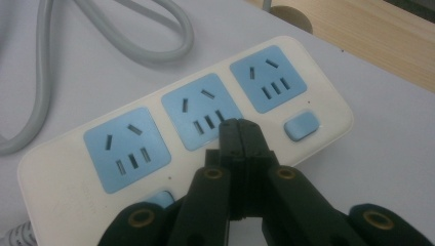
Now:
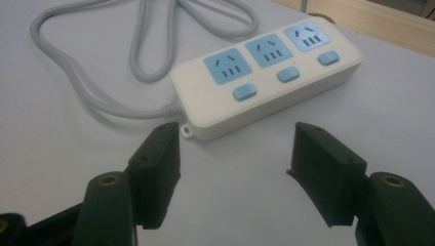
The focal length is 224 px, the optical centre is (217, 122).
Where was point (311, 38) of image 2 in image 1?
[275, 83]
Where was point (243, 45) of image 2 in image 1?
[158, 100]
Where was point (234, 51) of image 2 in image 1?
[141, 115]
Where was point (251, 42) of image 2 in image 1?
[173, 93]
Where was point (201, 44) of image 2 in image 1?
[102, 73]
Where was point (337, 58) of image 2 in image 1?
[315, 126]
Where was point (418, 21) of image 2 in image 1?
[414, 23]
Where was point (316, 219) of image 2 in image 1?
out of view
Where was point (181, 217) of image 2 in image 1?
out of view
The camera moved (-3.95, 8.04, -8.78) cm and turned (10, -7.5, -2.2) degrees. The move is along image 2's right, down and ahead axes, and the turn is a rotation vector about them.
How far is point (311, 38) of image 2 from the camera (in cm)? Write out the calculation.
In image 1: (275, 83)
Lens distortion: small
With the camera's turn undone = (275, 83) rotated by (-10, 7.5, 2.2) degrees = (307, 125)
Shift in y = 125 − 38 = 87 px
Pixels from centre = 125 − 122 = 3 px
Depth = (focal length × move down − pixels from centre × move ahead) / shift = (224 × 8.04 − 3 × (-8.78)) / 87 = (1800.96 − (-26.34)) / 87 = 1827.3 / 87 = 21.0 cm
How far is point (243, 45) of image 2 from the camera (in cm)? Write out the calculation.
In image 1: (158, 100)
Lens distortion: small
With the camera's turn undone = (158, 100) rotated by (-10, 7.5, 2.2) degrees = (189, 138)
Shift in y = 138 − 45 = 93 px
Pixels from centre = 138 − 122 = 16 px
Depth = (focal length × move down − pixels from centre × move ahead) / shift = (224 × 8.04 − 16 × (-8.78)) / 93 = (1800.96 − (-140.48)) / 93 = 1941.44 / 93 = 20.9 cm
